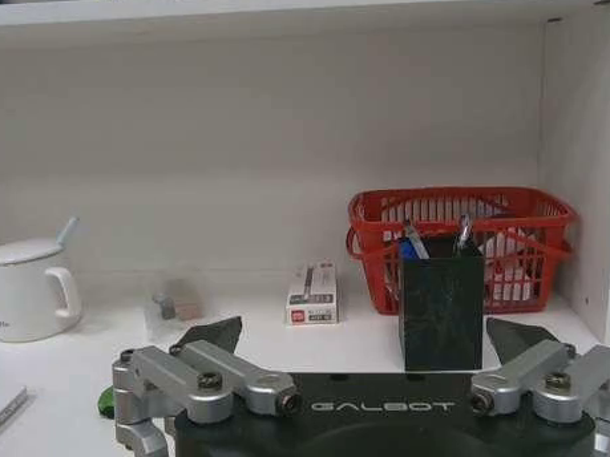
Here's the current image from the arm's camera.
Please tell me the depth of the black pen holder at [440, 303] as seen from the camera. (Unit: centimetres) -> roughly 46.1 centimetres
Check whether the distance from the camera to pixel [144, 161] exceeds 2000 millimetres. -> no
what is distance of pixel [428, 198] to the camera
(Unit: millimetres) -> roughly 708 millimetres
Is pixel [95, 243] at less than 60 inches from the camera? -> yes
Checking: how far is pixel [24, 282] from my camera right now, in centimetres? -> roughly 58.0 centimetres
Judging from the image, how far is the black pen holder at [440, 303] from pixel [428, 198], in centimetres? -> roughly 27.4 centimetres
